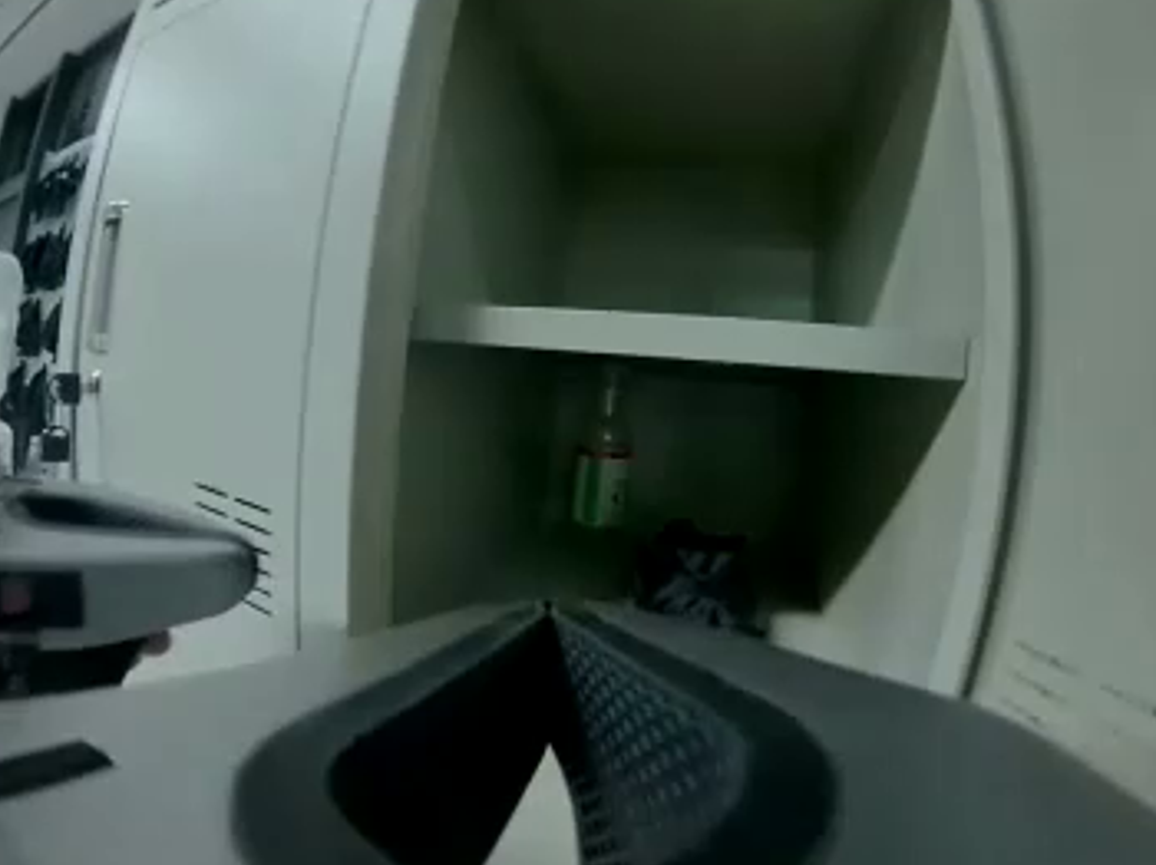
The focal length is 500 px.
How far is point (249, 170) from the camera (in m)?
0.232
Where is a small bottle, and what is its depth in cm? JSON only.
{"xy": [606, 453], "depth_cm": 51.3}
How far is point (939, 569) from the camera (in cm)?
18.4
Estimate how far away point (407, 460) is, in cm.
25.6
